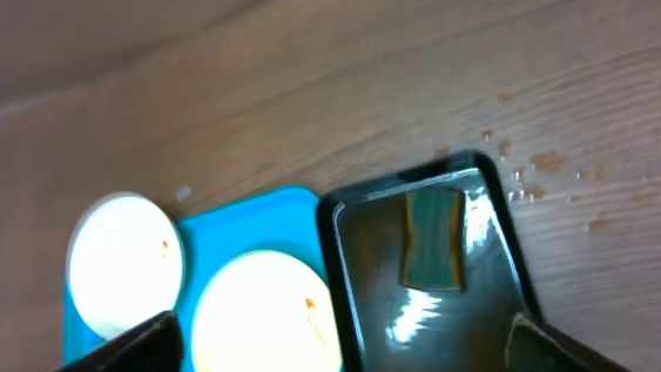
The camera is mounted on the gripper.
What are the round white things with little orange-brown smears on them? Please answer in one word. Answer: Plates
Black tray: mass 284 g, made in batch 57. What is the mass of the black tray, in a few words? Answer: 284 g
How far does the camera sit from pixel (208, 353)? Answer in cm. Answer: 45 cm
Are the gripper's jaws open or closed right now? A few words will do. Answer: They are open.
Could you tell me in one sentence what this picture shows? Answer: A gripper is held over a wooden surface with a glossy black tray holding a green sponge-like block, next to a blue tray with white round plates that have small brownish-orange marks, and there are drops of liquid on the wood.
